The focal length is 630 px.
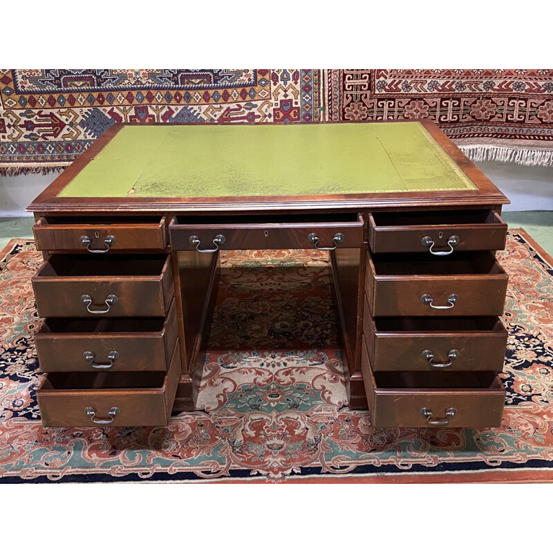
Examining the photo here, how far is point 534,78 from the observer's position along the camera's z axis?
3143mm

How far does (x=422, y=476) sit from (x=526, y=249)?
173cm

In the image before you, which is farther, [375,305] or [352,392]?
[352,392]

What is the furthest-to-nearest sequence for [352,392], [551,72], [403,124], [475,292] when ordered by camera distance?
[551,72], [403,124], [352,392], [475,292]

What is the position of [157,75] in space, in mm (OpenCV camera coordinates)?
(-596, -1014, 3178)

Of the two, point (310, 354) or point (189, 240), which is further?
point (310, 354)

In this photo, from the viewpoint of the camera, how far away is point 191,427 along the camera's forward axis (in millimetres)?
1928

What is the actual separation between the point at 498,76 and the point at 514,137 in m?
0.32

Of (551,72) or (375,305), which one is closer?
(375,305)

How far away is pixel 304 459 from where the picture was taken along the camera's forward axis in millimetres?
1782

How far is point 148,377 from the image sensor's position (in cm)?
188

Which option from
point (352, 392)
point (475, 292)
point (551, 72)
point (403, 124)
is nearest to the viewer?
point (475, 292)

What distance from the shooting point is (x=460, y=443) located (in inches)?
72.6

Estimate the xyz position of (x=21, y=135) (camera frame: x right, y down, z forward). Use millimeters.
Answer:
(-1317, -731, 3266)

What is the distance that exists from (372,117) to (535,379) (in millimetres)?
1663

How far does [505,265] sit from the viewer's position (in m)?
2.91

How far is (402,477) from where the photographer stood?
1719mm

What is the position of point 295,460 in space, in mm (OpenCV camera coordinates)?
(53, 518, 1777)

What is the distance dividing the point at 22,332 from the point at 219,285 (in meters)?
0.84

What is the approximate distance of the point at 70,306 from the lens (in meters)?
1.66

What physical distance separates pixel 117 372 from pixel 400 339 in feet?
2.82

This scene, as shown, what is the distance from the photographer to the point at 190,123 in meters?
2.56

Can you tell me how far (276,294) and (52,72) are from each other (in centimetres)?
163
